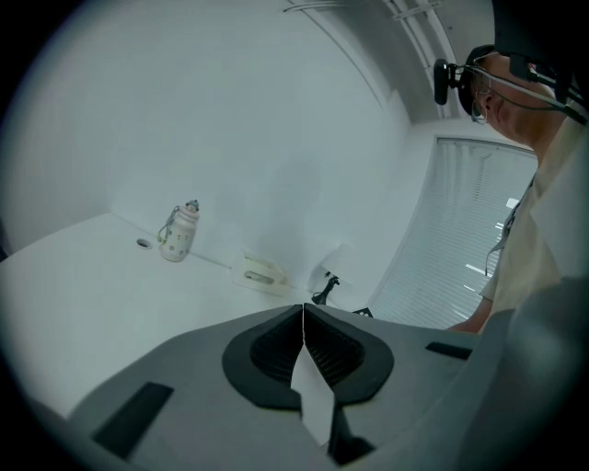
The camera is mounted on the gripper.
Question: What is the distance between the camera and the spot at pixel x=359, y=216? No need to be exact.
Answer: 88 centimeters.

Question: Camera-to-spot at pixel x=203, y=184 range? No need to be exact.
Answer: 43 centimeters.

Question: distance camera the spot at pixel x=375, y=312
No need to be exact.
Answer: 73 centimeters.

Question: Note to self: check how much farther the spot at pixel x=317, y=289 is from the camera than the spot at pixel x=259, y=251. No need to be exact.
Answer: 25 centimeters.

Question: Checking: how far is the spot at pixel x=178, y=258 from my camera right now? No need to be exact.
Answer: 37 centimeters.

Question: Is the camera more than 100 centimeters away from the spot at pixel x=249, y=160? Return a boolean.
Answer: False

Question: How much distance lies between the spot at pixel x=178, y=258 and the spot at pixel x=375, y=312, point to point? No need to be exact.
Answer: 101 centimeters.

